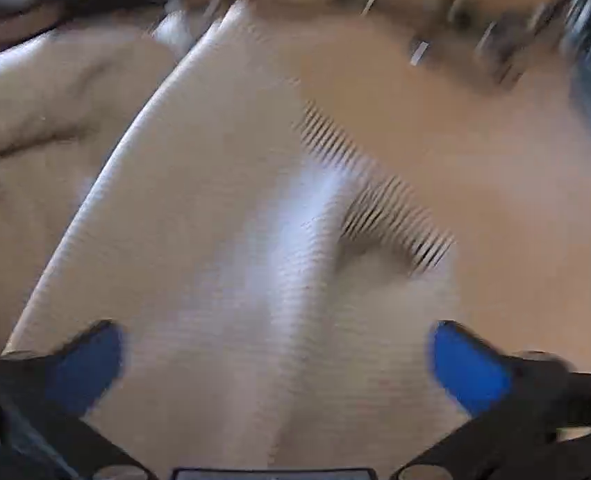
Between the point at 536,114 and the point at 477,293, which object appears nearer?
the point at 477,293

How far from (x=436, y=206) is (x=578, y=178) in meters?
0.115

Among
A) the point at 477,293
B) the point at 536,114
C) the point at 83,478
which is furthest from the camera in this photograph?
the point at 536,114

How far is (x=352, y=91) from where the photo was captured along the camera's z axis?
0.355 meters

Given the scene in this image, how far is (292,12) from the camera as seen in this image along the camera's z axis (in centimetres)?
42.7

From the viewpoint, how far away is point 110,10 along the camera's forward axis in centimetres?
42.0

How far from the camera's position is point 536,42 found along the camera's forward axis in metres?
0.404

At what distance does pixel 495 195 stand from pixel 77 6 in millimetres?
392

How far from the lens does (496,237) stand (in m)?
0.271

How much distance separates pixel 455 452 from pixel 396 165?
255mm

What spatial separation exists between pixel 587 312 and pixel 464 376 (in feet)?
0.582

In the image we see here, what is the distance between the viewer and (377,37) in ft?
1.346

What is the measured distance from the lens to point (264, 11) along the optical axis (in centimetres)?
42.5

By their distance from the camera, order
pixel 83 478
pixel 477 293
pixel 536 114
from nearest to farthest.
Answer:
pixel 83 478, pixel 477 293, pixel 536 114

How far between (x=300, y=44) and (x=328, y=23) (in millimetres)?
44

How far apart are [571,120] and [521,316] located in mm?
204

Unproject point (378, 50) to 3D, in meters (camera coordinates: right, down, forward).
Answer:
(0.068, -0.152, 0.398)

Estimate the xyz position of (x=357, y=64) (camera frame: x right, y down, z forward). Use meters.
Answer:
(0.048, -0.133, 0.380)

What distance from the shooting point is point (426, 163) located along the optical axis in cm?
30.8

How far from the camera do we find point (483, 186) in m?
0.297

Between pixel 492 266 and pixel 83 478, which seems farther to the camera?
pixel 492 266

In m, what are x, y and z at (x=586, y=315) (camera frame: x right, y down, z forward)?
(0.150, 0.040, 0.238)
